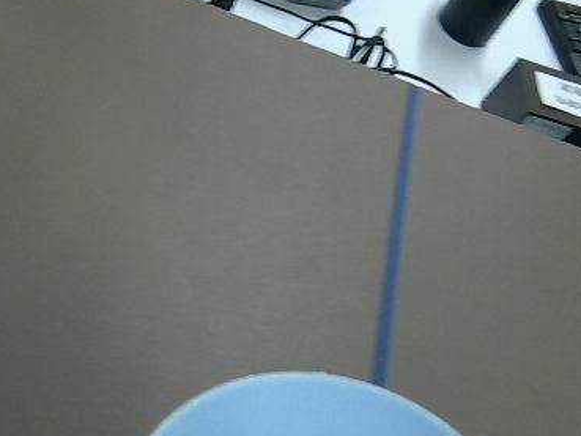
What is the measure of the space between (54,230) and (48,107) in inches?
3.84

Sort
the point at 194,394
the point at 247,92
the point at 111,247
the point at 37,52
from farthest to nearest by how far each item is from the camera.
1. the point at 247,92
2. the point at 37,52
3. the point at 111,247
4. the point at 194,394

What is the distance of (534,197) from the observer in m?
0.60

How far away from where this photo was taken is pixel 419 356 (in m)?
0.47

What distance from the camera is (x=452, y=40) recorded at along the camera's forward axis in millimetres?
863

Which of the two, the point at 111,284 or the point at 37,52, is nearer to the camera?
the point at 111,284

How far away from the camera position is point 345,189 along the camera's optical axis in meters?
0.53

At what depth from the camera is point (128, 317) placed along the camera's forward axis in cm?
41.4

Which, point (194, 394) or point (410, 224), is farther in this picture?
point (410, 224)

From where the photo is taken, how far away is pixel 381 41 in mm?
700

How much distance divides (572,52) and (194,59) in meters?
0.55

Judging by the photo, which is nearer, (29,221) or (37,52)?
(29,221)

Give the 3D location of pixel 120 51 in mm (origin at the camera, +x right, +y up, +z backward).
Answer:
(-126, 124, -529)

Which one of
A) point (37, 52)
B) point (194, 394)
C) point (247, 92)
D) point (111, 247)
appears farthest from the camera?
point (247, 92)

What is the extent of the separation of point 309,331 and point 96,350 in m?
0.13

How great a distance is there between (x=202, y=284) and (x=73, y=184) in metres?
0.10

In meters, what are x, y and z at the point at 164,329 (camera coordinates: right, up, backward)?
(-0.073, -0.065, -0.418)

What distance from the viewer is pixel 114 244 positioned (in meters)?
0.44

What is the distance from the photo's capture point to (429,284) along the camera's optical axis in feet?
1.67

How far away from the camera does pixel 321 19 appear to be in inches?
30.21

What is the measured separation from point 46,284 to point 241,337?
0.388 ft

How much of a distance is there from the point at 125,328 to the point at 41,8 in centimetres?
26.3

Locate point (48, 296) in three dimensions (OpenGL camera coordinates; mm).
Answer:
(-137, -45, -404)
